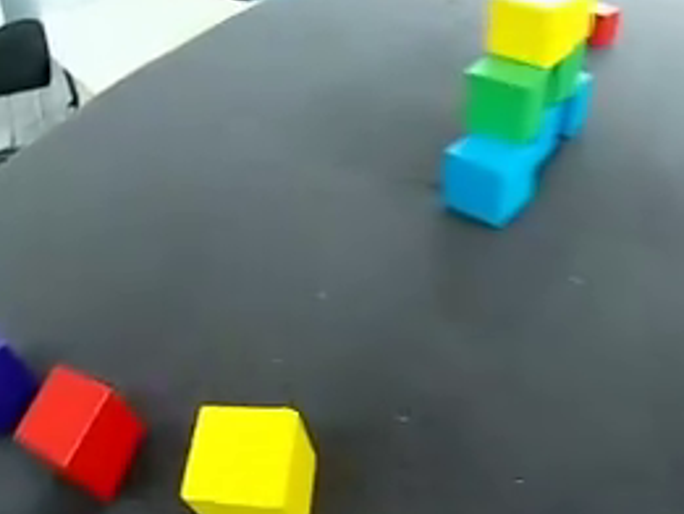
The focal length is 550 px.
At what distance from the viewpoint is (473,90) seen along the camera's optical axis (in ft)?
0.754

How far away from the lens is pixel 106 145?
0.349m

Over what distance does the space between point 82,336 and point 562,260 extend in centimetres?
21.4

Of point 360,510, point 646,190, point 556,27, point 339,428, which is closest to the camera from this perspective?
point 360,510

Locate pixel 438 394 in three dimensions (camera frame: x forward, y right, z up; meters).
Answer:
(0.185, 0.033, -0.047)

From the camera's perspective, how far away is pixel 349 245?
245 mm

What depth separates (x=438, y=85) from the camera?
0.345 metres

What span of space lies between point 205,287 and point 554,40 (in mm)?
186

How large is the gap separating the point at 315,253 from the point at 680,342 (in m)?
0.158

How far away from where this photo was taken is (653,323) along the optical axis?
19.3 centimetres

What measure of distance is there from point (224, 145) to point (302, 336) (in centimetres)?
15.8

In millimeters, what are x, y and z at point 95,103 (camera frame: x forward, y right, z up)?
(405, -202, 127)

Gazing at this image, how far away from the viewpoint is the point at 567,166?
0.271 metres

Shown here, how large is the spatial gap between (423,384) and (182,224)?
0.497 ft

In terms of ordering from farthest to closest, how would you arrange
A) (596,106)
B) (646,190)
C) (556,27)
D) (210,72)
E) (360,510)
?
(210,72)
(596,106)
(646,190)
(556,27)
(360,510)

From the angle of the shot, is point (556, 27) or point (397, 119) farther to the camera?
point (397, 119)

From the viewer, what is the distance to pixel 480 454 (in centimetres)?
16.6

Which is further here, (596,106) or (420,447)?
(596,106)

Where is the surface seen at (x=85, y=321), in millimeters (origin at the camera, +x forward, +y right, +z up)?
(235, -119, -25)

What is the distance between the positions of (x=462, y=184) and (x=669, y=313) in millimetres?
105

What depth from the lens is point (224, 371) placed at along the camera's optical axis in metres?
0.204

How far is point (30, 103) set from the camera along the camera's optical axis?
1551mm
